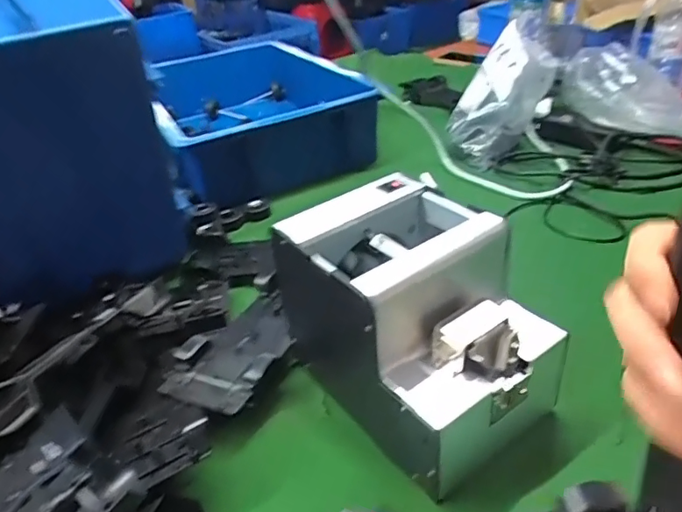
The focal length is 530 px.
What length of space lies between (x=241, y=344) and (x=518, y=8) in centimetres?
114.4

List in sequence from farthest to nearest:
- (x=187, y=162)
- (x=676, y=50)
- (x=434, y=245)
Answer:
(x=676, y=50), (x=187, y=162), (x=434, y=245)

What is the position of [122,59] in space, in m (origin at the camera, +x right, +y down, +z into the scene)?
(-0.182, -0.164, 0.441)

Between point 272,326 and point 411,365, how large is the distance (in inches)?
6.74

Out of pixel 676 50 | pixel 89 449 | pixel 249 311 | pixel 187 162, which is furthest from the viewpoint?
pixel 676 50

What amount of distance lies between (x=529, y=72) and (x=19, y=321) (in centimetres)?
67.2

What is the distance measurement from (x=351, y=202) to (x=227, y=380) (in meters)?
0.173

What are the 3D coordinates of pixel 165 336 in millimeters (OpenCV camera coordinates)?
(-167, 76, 503)

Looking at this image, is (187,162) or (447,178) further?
(447,178)

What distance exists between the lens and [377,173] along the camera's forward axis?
83.6cm

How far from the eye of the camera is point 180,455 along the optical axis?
347 mm

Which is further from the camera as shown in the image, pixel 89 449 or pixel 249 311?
pixel 249 311

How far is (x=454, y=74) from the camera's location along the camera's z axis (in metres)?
1.175

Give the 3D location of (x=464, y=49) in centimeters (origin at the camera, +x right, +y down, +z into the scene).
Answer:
(32.2, -53.9, 138.2)

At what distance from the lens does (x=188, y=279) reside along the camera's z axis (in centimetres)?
56.3

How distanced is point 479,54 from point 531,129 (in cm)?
55.9

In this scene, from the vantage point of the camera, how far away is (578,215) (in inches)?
25.07

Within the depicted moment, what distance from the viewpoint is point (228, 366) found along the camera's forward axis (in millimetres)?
441

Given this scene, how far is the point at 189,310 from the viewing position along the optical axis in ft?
1.702

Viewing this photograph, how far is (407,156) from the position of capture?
2.673 feet

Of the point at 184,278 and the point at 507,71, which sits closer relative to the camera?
the point at 184,278

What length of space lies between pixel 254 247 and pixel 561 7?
99.9 cm

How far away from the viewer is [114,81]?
17.44 inches
